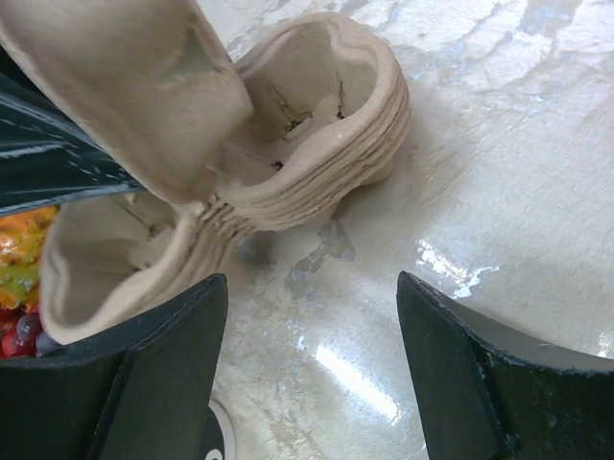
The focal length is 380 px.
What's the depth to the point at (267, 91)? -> Looking through the camera, the point at (267, 91) is about 19.8 cm away.
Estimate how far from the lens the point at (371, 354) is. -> Looking through the camera, the point at (371, 354) is about 21.2 cm away.
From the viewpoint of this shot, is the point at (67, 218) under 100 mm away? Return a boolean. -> false
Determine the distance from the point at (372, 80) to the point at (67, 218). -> Measured in 3D, the distance from the point at (372, 80) to the point at (67, 218) is 17.4 cm.
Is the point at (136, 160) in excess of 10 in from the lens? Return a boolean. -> false
